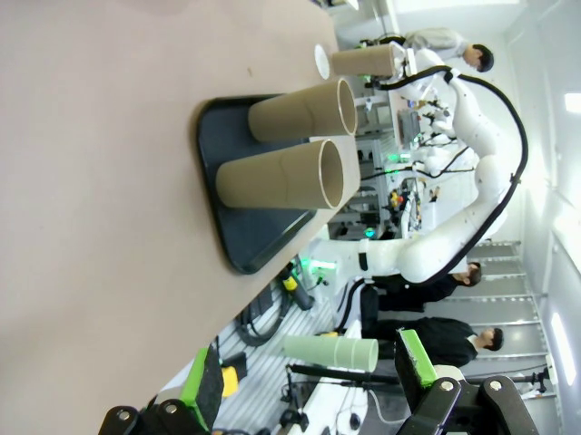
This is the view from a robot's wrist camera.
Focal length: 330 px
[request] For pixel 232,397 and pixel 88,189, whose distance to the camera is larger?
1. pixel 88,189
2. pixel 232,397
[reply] 2. pixel 232,397
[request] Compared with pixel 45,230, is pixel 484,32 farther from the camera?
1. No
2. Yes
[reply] 2. Yes
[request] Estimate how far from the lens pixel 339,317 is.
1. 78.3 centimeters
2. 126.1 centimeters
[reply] 2. 126.1 centimeters
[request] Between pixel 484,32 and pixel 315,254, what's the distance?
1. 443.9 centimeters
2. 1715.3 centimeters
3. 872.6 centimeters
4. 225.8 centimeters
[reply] 1. 443.9 centimeters
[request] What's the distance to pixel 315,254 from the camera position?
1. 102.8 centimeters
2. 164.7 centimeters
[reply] 1. 102.8 centimeters
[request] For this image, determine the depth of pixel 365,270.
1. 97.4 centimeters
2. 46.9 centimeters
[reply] 1. 97.4 centimeters
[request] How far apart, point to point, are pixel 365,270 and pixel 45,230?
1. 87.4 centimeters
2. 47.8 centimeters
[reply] 1. 87.4 centimeters
